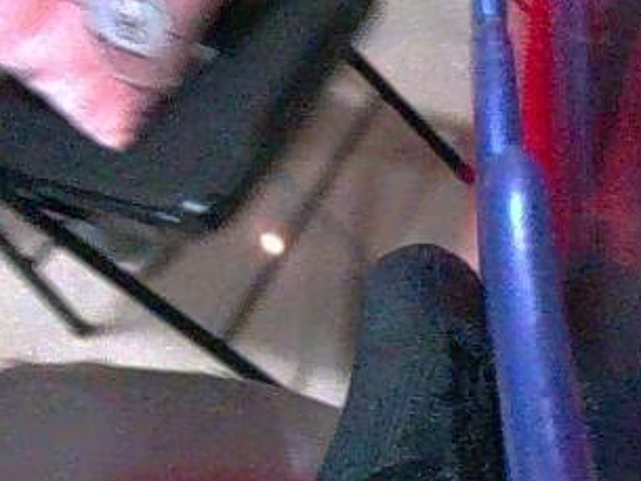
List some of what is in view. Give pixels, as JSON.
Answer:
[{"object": "blue hanger", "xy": [520, 311]}]

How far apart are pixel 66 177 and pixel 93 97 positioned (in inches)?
3.49

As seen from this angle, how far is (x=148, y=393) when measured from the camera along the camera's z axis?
420 mm

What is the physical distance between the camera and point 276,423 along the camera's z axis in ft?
1.558

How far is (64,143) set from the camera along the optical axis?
0.927 meters

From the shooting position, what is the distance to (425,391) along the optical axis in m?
0.072

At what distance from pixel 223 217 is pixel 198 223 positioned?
2.4cm

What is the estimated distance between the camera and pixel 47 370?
39.8cm

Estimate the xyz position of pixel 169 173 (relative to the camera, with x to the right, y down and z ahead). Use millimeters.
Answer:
(-142, -65, 848)

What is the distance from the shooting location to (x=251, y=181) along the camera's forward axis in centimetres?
83.9

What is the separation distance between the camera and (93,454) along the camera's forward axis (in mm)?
380

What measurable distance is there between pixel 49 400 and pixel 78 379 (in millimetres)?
22

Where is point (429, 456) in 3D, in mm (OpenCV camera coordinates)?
(9, 17, 65)

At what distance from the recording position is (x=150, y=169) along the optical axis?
0.861 meters

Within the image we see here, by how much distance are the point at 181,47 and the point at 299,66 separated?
0.397 feet
